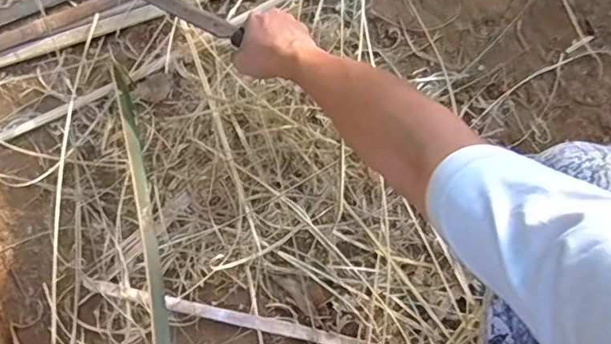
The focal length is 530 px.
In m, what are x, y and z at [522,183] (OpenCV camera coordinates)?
(0.129, 0.007, 0.323)

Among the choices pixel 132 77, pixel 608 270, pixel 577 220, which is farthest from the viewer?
pixel 132 77

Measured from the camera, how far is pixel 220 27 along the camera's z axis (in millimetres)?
704

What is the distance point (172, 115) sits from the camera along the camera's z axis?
0.797 m

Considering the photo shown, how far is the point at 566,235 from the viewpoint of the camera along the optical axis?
0.879 feet

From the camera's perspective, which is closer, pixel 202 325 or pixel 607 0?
pixel 202 325

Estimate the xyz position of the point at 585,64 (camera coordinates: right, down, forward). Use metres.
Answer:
(0.444, -0.171, 0.863)

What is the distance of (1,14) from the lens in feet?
2.727

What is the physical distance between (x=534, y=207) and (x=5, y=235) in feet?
2.378

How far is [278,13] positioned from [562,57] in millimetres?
492

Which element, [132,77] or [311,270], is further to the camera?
[132,77]

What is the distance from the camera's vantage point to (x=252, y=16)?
65.2 centimetres

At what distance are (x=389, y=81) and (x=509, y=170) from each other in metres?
0.149

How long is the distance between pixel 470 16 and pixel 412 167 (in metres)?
0.535

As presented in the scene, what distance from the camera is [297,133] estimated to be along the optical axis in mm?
772

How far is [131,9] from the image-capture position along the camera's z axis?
0.837 meters

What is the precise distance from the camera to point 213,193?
30.11 inches

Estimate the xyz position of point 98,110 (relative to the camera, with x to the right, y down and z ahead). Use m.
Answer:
(-0.317, -0.094, 0.798)

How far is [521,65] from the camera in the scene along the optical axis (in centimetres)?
85.6

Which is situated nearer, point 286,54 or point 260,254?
point 286,54

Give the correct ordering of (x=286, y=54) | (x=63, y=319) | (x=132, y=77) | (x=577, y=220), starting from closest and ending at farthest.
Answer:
(x=577, y=220) → (x=286, y=54) → (x=63, y=319) → (x=132, y=77)

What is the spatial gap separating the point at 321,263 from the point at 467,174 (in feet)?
1.400

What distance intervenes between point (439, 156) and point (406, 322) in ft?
1.327
